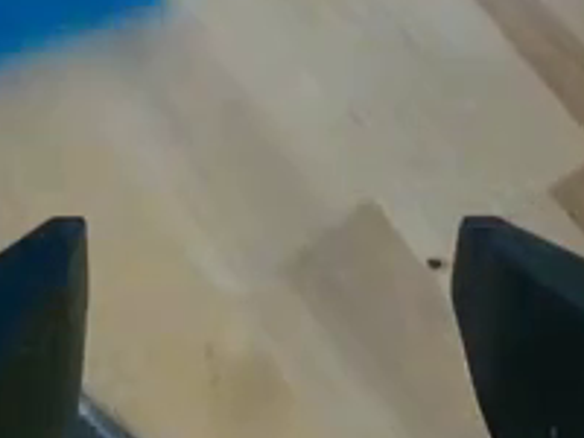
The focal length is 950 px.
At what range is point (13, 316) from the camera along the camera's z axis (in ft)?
0.255

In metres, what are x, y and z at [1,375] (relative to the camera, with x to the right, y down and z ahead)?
(-0.022, 0.012, 0.072)

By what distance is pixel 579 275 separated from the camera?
3.53 inches

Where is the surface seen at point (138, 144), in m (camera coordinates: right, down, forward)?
(-0.038, -0.018, 0.228)

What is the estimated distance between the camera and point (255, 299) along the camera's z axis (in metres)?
0.226

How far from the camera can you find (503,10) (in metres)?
0.195

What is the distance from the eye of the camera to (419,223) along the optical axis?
21.0 cm

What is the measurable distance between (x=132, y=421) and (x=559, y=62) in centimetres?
13.5

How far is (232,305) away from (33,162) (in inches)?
2.49

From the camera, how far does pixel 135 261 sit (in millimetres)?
235

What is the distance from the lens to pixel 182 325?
0.766 feet

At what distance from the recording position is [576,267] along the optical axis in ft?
0.303

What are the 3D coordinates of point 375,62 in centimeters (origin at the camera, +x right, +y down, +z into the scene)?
(1.8, -3.4, 20.5)

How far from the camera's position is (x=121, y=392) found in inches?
9.55

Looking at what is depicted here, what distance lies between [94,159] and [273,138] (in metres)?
0.048

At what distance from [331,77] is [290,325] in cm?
5.8

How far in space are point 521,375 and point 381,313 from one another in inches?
4.86
